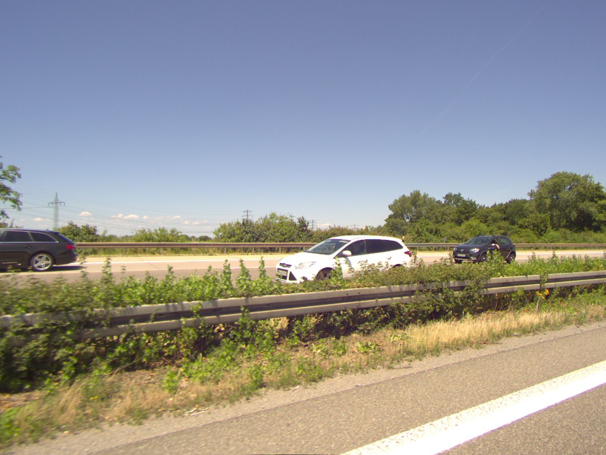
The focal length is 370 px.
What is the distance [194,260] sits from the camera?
1689 cm

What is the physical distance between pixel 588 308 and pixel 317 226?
83.0 feet

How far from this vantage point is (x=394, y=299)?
592 centimetres

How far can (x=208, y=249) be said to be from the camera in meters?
25.0

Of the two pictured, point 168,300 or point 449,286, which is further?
point 449,286

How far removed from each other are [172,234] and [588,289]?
2209cm

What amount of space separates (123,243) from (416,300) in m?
12.0

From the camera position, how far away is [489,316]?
6.26 meters

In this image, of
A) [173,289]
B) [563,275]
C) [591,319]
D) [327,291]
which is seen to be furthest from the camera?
[563,275]

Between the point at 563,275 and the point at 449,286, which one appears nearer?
the point at 449,286

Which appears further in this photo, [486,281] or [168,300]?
[486,281]

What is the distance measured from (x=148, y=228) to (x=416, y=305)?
21501 mm

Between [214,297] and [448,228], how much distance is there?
39.1 metres

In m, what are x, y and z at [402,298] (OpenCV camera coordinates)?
(1.58, 1.10, 6.01)

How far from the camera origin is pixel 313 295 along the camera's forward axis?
512 cm

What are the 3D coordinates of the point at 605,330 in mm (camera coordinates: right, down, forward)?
(4671, 1536, 5899)

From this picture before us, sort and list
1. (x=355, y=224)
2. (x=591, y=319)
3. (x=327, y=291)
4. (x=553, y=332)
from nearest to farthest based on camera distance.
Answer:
(x=327, y=291) → (x=553, y=332) → (x=591, y=319) → (x=355, y=224)

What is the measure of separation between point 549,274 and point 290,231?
2120 centimetres

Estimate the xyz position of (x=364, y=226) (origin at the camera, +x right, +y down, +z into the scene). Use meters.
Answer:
(5.73, -0.04, 34.92)

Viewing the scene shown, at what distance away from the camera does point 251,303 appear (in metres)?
4.68

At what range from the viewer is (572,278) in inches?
355

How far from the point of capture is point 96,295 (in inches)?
152

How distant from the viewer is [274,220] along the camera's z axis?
1184 inches
